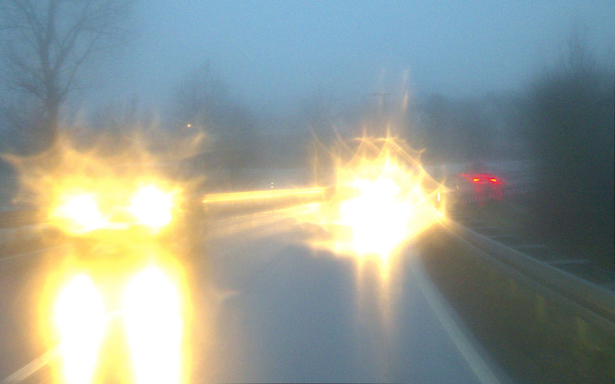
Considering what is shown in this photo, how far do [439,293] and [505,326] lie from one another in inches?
124

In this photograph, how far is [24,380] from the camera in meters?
7.81

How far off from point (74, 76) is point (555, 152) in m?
35.1

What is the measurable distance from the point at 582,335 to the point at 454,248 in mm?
11935

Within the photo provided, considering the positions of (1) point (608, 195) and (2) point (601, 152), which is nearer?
(1) point (608, 195)

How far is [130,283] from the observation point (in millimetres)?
19346

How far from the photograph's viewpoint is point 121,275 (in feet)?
63.4

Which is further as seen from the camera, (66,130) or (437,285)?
(66,130)

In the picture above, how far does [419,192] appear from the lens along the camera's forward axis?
25.2m

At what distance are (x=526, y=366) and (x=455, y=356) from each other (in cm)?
82

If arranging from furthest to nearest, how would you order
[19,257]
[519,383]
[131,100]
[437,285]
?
[131,100]
[19,257]
[437,285]
[519,383]

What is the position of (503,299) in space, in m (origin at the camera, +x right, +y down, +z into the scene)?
(2.52, 1.41, 14.01)

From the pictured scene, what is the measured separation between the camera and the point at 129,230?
19363 mm

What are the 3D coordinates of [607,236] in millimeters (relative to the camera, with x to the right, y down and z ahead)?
(8122, 1288, 29487)

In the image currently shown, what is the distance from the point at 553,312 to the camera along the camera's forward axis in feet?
37.3

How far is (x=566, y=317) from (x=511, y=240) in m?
1.89

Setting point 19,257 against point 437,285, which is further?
point 19,257

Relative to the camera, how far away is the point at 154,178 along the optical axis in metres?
19.5

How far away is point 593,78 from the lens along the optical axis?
122 feet

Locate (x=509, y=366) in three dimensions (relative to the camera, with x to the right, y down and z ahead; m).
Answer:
(1.68, 1.46, 9.04)

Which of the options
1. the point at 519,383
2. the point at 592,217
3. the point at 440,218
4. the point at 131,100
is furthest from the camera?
the point at 131,100

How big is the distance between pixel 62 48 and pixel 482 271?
5246 centimetres

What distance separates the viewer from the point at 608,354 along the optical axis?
30.8ft
